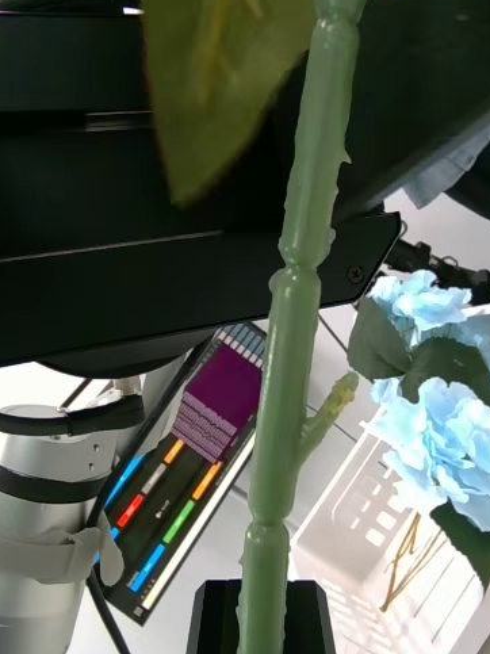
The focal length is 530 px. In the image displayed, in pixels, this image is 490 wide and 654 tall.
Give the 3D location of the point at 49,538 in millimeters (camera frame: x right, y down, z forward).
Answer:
(-100, 108, 270)

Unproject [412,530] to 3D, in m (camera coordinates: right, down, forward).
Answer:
(0.201, 0.245, 0.634)

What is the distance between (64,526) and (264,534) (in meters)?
0.23

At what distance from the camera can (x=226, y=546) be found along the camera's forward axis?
84.94 inches

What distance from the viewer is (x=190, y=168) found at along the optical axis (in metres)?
0.10

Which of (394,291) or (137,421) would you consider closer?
(137,421)

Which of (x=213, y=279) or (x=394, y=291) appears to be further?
(x=394, y=291)

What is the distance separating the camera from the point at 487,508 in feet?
1.29

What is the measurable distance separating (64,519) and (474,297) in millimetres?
847

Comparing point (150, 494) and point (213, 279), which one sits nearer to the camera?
point (213, 279)

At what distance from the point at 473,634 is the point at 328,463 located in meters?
1.77

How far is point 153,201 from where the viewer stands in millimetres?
102

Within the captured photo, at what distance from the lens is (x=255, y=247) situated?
110mm

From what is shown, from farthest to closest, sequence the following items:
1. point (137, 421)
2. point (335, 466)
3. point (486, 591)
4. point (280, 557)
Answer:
point (335, 466) → point (486, 591) → point (137, 421) → point (280, 557)

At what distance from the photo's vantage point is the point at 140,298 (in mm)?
103

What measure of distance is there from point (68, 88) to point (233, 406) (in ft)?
6.33

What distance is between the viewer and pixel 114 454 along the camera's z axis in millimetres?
273

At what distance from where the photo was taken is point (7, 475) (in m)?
0.26

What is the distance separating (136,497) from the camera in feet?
6.01

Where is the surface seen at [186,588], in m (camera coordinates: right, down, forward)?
(-0.241, 1.072, 2.163)

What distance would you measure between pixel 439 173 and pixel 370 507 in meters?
1.01

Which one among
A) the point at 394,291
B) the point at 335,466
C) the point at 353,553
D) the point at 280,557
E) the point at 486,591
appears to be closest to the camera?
the point at 280,557

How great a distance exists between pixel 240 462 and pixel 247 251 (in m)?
1.88
